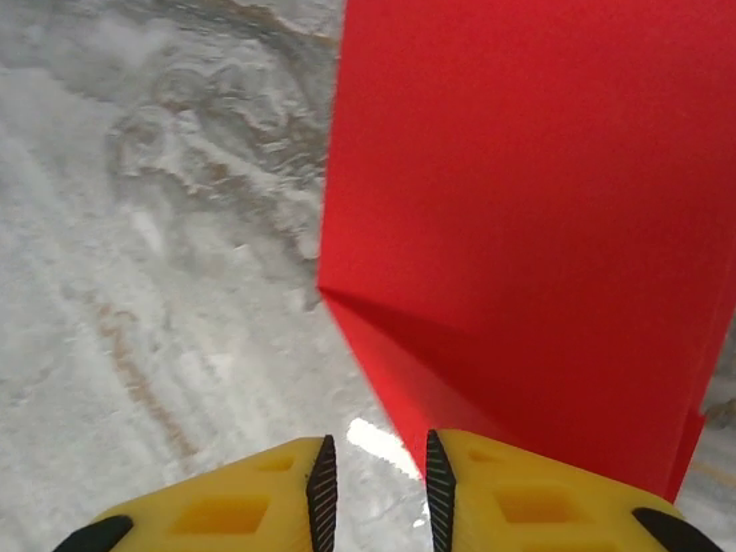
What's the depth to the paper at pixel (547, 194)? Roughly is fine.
Maybe 101 millimeters.
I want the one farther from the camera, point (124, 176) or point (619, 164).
Point (124, 176) is deeper.
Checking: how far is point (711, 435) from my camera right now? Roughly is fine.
About 108 millimeters from the camera.
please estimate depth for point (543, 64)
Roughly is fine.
Point (543, 64) sits about 98 millimeters away.
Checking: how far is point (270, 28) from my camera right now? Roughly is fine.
The camera is 150 millimeters from point (270, 28).
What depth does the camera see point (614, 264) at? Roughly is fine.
Its depth is about 94 millimeters.
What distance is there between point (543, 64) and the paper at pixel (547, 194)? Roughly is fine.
25 millimeters or so.
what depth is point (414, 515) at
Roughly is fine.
The depth is 139 millimeters.
